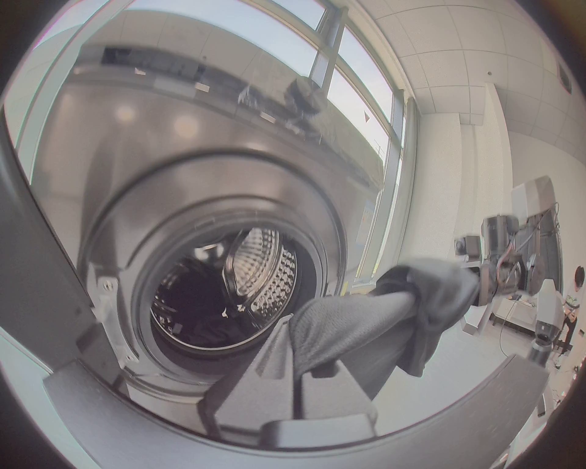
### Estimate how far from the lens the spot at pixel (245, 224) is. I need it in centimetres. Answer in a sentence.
The spot at pixel (245, 224) appears at a camera distance of 18.3 centimetres.

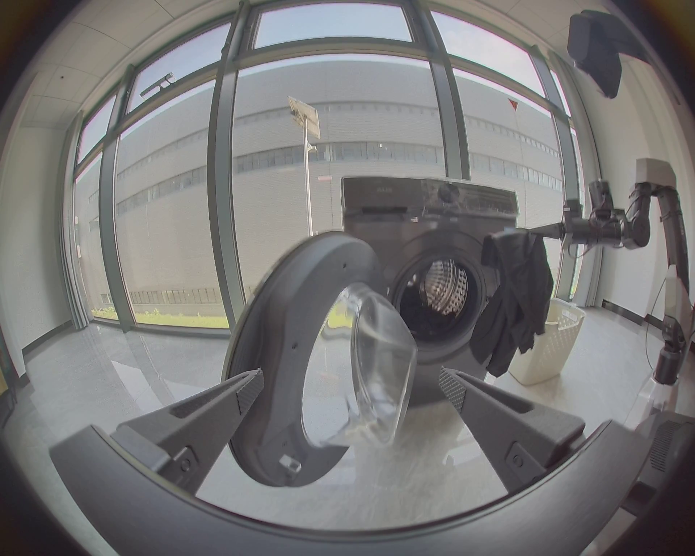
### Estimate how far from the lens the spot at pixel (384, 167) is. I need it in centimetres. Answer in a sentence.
The spot at pixel (384, 167) appears at a camera distance of 103.9 centimetres.

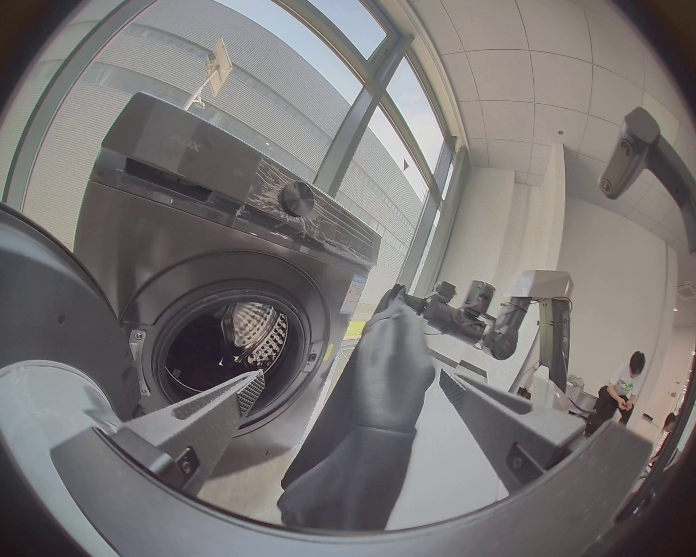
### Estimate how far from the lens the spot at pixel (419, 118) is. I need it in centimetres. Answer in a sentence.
The spot at pixel (419, 118) appears at a camera distance of 147.9 centimetres.

